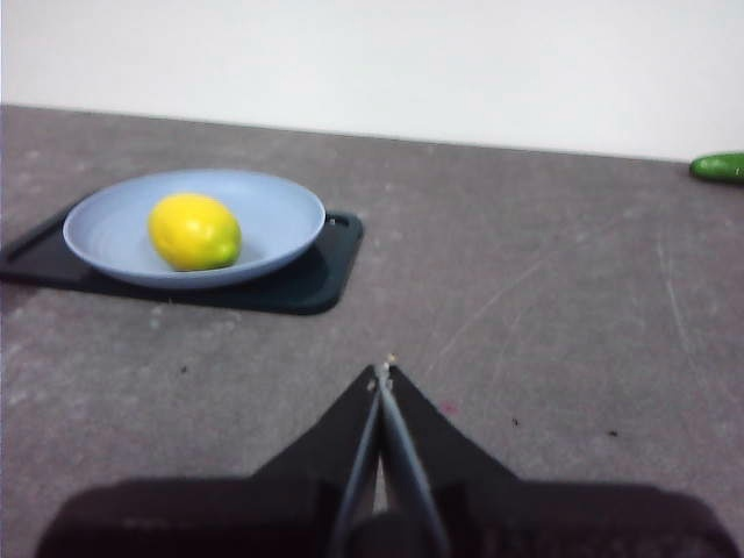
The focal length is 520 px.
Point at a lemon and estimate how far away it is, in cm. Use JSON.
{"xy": [194, 231], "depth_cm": 36.8}
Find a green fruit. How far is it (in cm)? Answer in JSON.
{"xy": [724, 167], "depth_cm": 63.8}
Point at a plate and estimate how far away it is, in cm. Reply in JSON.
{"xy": [280, 215], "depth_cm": 47.5}
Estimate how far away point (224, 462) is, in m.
0.265
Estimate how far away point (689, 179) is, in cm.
65.6
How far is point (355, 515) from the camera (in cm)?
8.9
